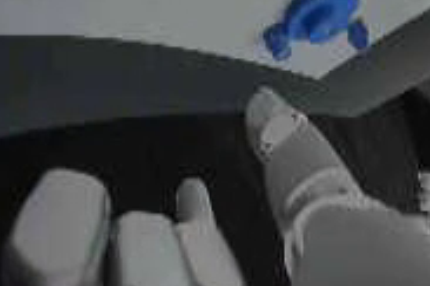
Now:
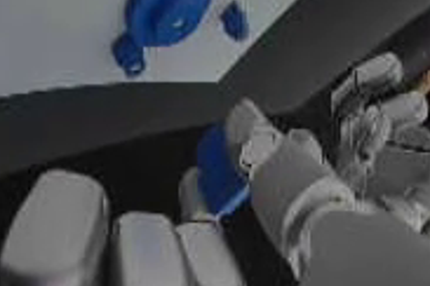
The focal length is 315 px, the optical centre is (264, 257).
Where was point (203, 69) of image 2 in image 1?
[313, 66]
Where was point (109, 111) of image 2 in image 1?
[229, 84]
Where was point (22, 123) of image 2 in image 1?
[163, 75]
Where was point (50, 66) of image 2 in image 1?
[212, 33]
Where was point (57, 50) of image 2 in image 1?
[225, 21]
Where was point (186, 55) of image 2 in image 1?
[308, 52]
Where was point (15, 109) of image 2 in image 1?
[165, 61]
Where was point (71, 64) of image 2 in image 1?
[228, 36]
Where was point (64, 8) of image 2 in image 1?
out of view
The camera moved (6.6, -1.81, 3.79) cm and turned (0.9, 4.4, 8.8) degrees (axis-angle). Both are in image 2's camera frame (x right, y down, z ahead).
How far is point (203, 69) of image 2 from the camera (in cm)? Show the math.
In image 1: (313, 66)
Lens distortion: too large to triangulate
Depth ≈ 29.8 cm
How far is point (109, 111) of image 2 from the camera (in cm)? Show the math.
In image 1: (229, 84)
Lens distortion: too large to triangulate
Depth ≈ 26.3 cm
